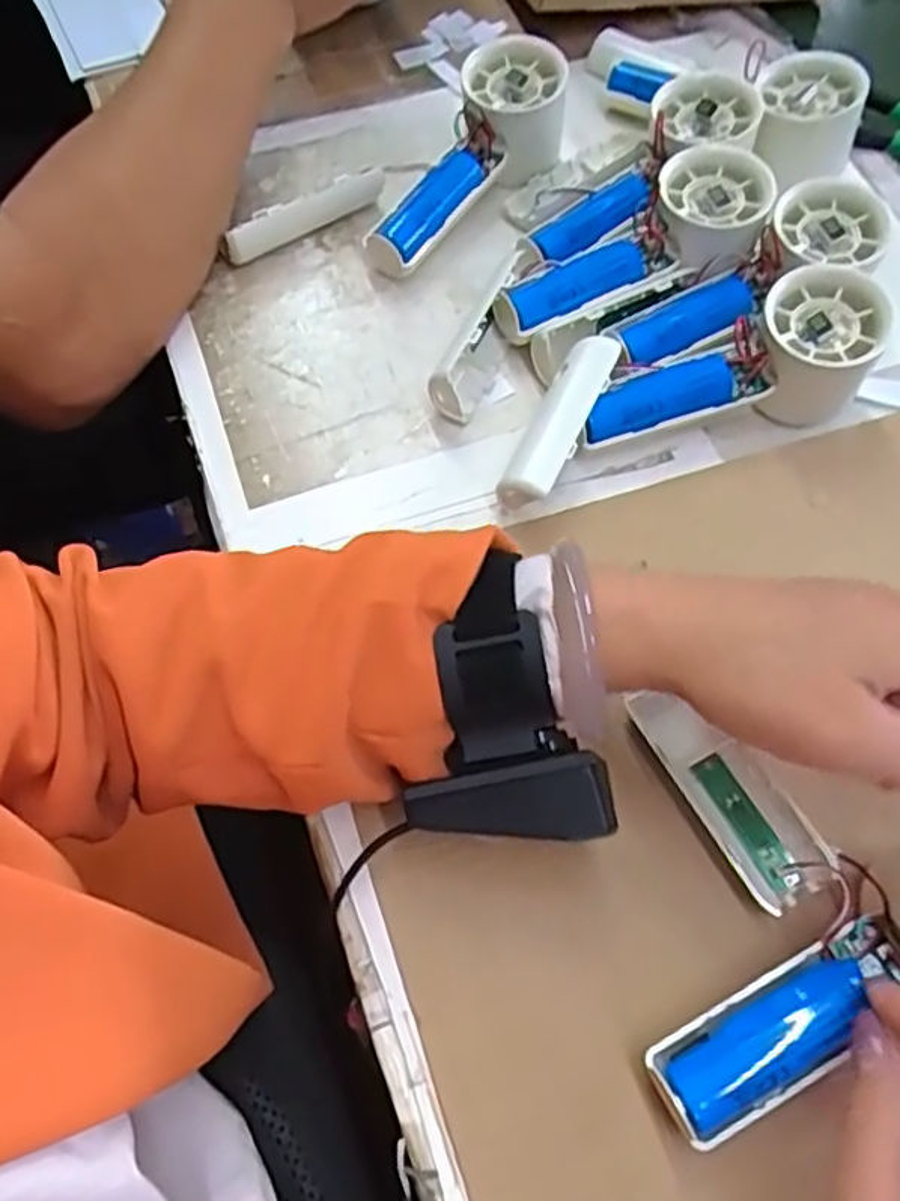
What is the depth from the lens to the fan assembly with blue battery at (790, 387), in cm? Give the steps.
Opposite edges: (586, 448), (862, 273)
True size parallel to the image plane ~ 15.6 cm
Size in the image = sqrt((862 - 586)**2 + (448 - 273)**2) = 327 px
Focal length ~ 860 px
Distance = focal length * true size / size in the image = 860 * 15.6 / 327 = 41.0 cm
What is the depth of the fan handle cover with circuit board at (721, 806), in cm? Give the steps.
Opposite edges: (649, 694), (807, 896)
True size parallel to the image plane ~ 10.0 cm
Size in the image = sqrt((807 - 649)**2 + (896 - 694)**2) = 256 px
Distance = focal length * true size / size in the image = 860 * 10.0 / 256 = 33.6 cm
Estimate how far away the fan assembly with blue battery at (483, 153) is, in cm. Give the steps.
Opposite edges: (535, 36), (398, 280)
True size parallel to the image plane ~ 15.6 cm
Size in the image = sqrt((535 - 398)**2 + (280 - 36)**2) = 280 px
Distance = focal length * true size / size in the image = 860 * 15.6 / 280 = 47.9 cm
